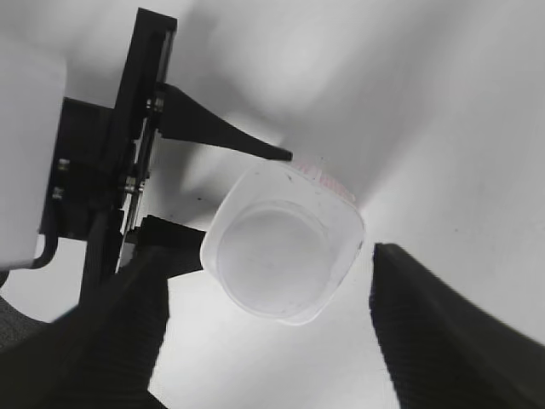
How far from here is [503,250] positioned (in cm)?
23.9

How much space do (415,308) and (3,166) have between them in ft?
0.366

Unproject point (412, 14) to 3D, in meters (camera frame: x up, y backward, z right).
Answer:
(0.094, -0.227, 0.074)

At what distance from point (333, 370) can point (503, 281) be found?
0.380 ft

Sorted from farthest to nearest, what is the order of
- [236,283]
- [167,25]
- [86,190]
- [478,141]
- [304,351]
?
1. [304,351]
2. [478,141]
3. [167,25]
4. [86,190]
5. [236,283]

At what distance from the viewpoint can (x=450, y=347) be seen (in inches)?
2.93

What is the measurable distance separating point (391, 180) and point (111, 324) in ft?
0.629

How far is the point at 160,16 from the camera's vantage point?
19.4 centimetres

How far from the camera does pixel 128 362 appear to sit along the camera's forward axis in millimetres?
91

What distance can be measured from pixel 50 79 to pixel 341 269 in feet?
0.364

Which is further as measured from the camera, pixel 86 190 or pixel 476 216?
pixel 476 216

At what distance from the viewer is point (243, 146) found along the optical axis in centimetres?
20.4

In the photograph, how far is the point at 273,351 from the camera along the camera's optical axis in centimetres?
27.4

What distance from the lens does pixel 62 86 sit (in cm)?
12.0

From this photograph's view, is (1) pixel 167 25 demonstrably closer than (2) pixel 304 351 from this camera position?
Yes

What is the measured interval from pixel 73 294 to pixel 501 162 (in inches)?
11.28

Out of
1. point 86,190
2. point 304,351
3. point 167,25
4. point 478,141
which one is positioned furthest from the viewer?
point 304,351

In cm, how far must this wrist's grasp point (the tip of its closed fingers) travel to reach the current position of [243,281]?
1.8

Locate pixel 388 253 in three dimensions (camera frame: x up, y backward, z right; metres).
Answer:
(-0.017, -0.110, 0.030)

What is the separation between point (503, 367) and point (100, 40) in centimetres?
27.1

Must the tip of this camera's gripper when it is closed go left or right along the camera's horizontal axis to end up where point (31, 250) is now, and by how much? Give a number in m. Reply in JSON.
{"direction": "left", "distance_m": 0.069}

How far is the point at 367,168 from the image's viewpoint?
0.245 m

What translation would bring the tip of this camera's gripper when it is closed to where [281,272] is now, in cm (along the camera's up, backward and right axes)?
(-0.1, -1.2, 0.3)

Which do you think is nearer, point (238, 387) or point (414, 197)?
point (414, 197)

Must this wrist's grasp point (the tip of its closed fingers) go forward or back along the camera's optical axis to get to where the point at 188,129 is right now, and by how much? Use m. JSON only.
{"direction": "forward", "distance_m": 0.071}

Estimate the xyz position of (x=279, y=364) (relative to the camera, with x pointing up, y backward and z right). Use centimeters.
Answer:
(-11.5, -27.5, 0.3)

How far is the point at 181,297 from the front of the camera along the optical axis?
28.0 centimetres
